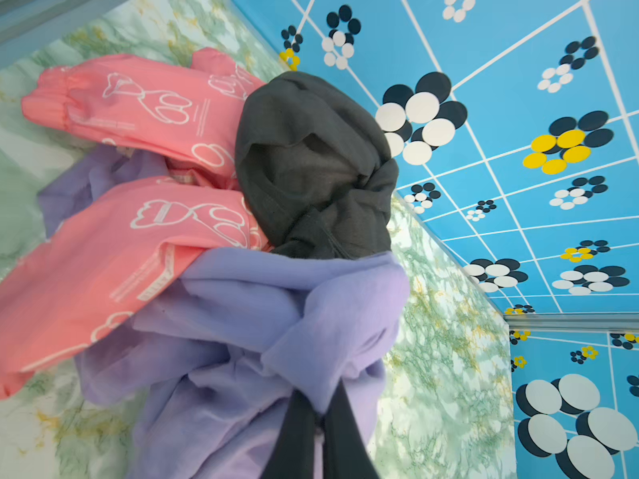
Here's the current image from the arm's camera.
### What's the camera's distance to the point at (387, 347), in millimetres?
Looks like 105 millimetres.

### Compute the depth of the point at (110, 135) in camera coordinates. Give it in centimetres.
20.4 centimetres from the camera.

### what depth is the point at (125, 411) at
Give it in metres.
The camera is 0.236 metres from the point at (125, 411).

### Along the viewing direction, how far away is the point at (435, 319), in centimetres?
58.8 centimetres, roughly.

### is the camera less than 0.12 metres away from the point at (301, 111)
no

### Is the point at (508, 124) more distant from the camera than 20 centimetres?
yes

